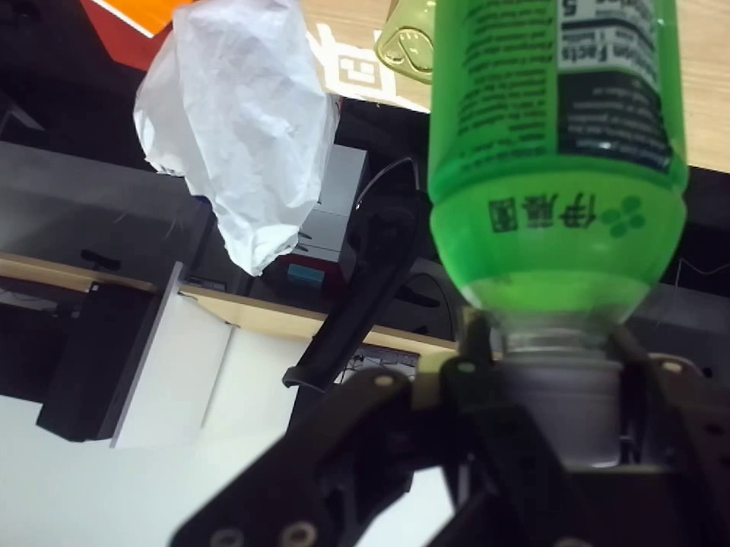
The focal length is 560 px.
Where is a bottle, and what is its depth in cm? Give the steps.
Pixel: (558, 172)
Edges: (429, 183), (685, 183)
Apparent size = 685 - 429 = 256 px
True size ≈ 6.5 cm
Depth = focal length * true size / apparent size = 560 * 6.5 / 256 = 14.2 cm
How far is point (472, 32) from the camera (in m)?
0.145
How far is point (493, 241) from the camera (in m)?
0.138
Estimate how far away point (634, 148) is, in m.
0.131
